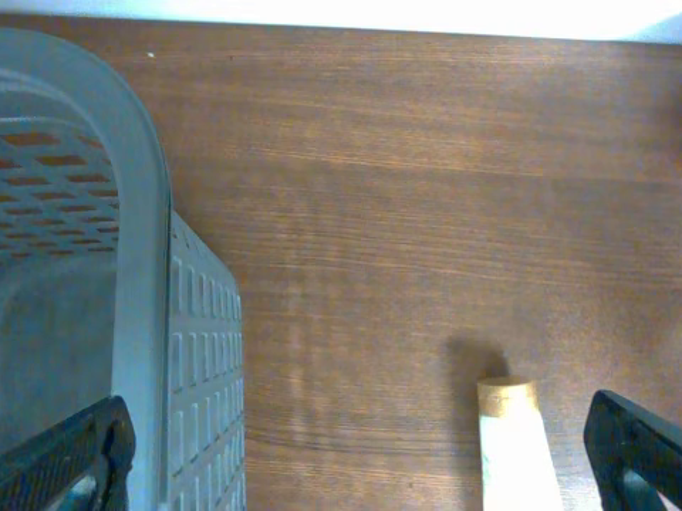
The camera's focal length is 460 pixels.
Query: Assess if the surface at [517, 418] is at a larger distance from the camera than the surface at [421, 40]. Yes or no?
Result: No
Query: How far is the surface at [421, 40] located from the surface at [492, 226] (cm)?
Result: ~21 centimeters
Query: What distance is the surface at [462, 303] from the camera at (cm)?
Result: ~43 centimeters
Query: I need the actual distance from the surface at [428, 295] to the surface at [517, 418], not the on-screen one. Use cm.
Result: ~13 centimeters
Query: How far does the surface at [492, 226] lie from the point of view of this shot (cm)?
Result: ~44 centimeters
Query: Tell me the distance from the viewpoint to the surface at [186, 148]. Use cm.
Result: ~47 centimeters
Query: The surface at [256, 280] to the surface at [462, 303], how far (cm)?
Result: ~19 centimeters
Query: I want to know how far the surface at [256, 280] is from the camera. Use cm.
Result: ~44 centimeters
